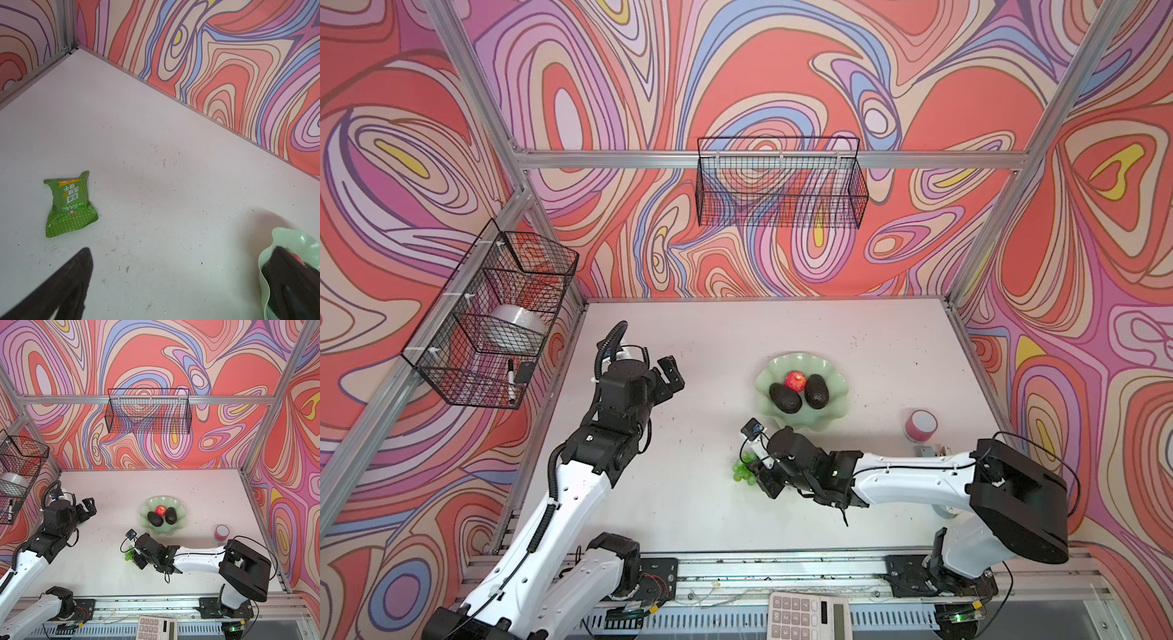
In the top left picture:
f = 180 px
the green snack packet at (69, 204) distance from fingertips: 246mm
